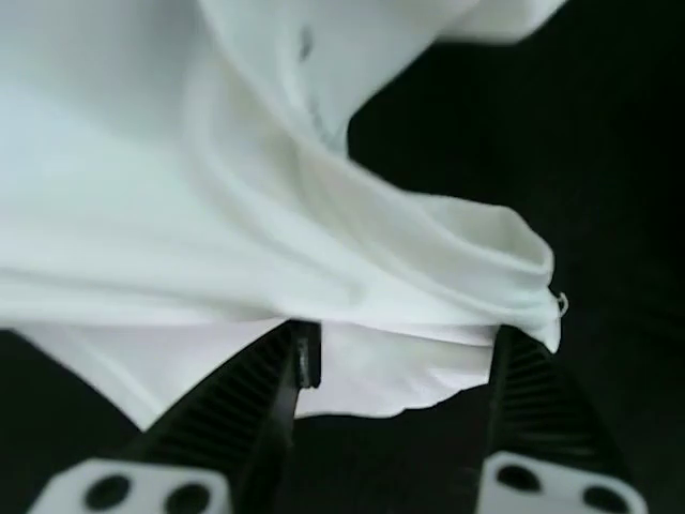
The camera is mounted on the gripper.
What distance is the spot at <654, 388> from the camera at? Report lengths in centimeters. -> The spot at <654, 388> sits about 15.8 centimeters away.
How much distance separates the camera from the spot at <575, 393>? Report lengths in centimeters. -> About 10.5 centimeters from the camera.
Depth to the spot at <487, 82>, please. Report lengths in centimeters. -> Maybe 11.5 centimeters.
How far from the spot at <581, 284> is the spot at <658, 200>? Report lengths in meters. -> approx 0.030 meters
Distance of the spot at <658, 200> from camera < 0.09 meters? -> no
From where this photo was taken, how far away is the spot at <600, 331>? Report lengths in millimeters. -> Looks like 148 millimeters.
